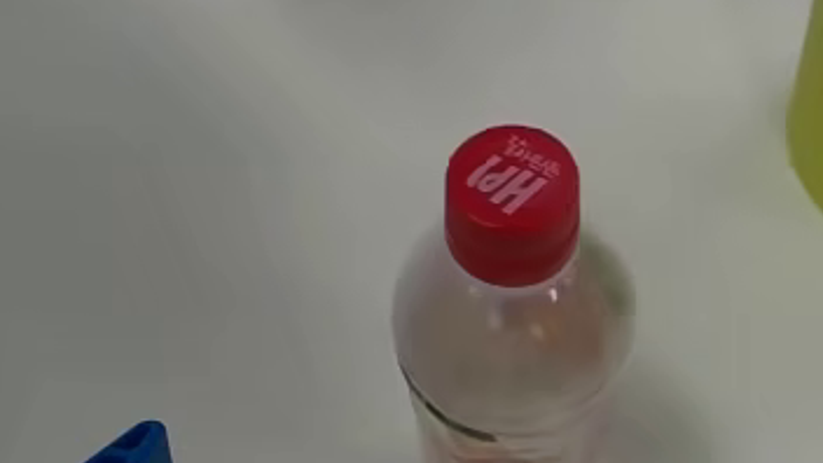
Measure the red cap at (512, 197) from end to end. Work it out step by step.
Actual size ≈ 3.6 cm
Edge pixels: (512, 127), (512, 286)
Size in the image = 286 − 127 = 159 px
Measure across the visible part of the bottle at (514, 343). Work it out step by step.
Actual size ≈ 6.2 cm
Edge pixels: (392, 320), (620, 364)
Size in the image = √((620 − 392)² + (364 − 320)²) = 232 px
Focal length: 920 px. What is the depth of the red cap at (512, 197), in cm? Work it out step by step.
Depth = focal length × actual size / size in the image = 920 × 3.6 / 159 = 20.8 cm
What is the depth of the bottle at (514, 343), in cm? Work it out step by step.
Depth = focal length × actual size / size in the image = 920 × 6.2 / 232 = 24.6 cm
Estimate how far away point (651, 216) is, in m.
0.459
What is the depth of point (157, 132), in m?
0.483
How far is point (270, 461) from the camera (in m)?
0.379
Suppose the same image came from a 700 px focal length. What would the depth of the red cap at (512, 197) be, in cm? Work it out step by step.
Depth = focal length × actual size / size in the image = 700 × 3.6 / 159 = 15.8 cm
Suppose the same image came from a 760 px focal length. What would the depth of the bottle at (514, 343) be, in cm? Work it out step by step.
Depth = focal length × actual size / size in the image = 760 × 6.2 / 232 = 20.3 cm
